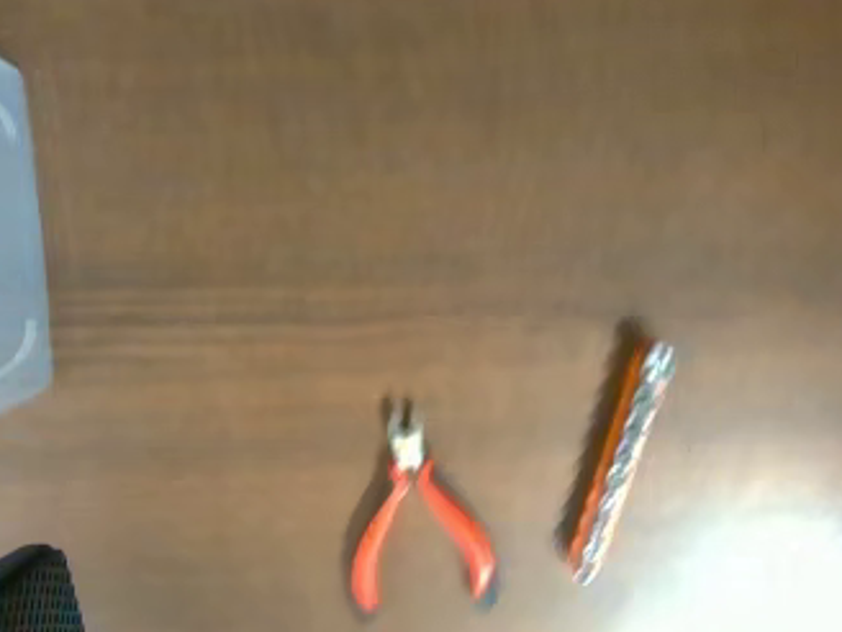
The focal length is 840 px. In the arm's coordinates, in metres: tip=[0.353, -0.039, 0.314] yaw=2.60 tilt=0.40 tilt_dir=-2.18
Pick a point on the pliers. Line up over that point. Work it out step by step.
Pliers: at (409, 461)
Where the gripper would land: (444, 331)
Gap right in the picture ≈ -0.017 m
Gap up in the picture ≈ -0.064 m
Picture right, in the arm's axes = (cos(yaw), sin(yaw)) = (cos(2.60), sin(2.60)) = (-0.857, 0.516)
Picture up, in the arm's axes = (-sin(yaw), cos(yaw)) = (-0.516, -0.857)
Move = gap right × picture right + gap up × picture up = -0.017 × (-0.857, 0.516) + (-0.064) × (-0.516, -0.857) = (0.048, 0.046) m
New position = tip + move = (0.353, -0.039) + (0.048, 0.046) = (0.401, 0.007) m
Length of the move = √(0.048² + 0.046²) = 0.066 m
Lined up before the move (within 0.02 m)? 0.066 ≥ 0.02, so no
